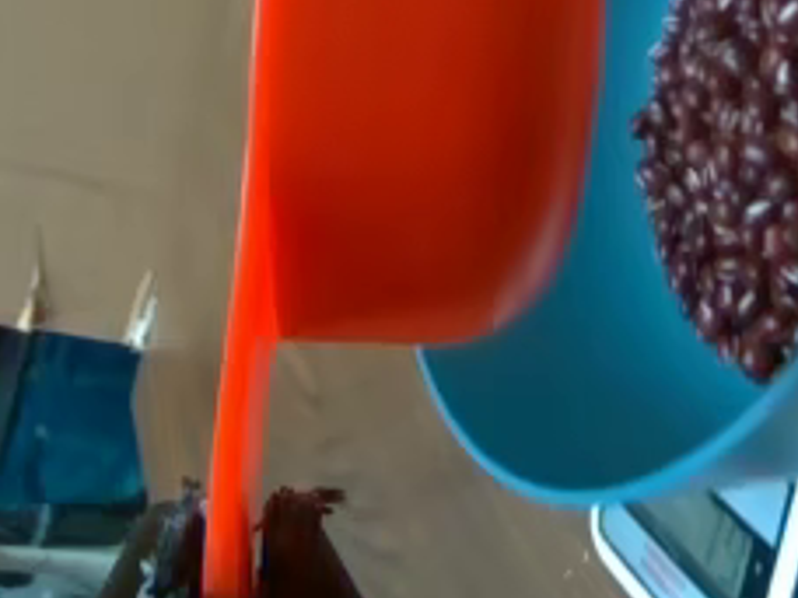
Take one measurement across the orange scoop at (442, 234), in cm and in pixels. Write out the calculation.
Real span ≈ 2.9 cm
Opposite edges: (243, 215), (560, 246)
Span in the image = √((560 - 243)² + (246 - 215)²) = 319 px
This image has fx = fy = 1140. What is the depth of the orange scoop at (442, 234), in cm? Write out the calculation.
Distance = focal length × real span / span in the image = 1140 × 2.9 / 319 = 10.4 cm
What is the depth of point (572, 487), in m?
0.182
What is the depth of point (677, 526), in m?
0.281
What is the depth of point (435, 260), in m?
0.101
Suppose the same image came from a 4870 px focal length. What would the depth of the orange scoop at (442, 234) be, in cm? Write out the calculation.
Distance = focal length × real span / span in the image = 4870 × 2.9 / 319 = 44.3 cm
